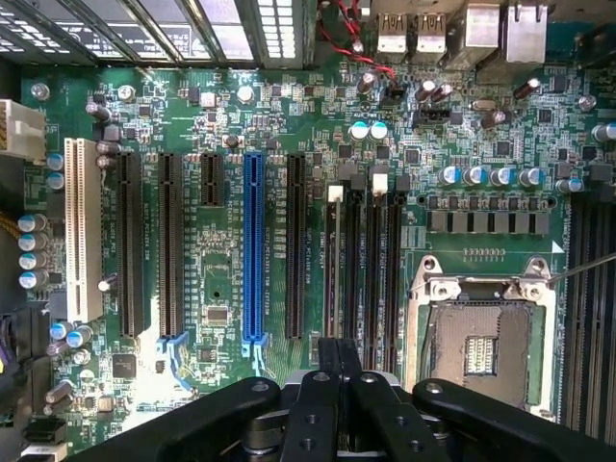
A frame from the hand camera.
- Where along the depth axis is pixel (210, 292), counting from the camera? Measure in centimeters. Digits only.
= 19.1
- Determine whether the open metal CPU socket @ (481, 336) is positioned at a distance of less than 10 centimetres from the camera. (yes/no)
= No
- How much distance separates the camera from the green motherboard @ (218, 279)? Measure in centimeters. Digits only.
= 19.1
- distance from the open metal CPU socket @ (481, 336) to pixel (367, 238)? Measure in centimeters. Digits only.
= 7.8
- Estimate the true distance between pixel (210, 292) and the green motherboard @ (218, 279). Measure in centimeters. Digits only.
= 0.8
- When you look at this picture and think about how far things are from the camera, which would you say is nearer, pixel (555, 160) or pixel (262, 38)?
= pixel (262, 38)
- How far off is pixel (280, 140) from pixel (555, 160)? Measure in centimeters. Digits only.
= 13.9
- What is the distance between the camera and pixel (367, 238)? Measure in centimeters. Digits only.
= 18.8
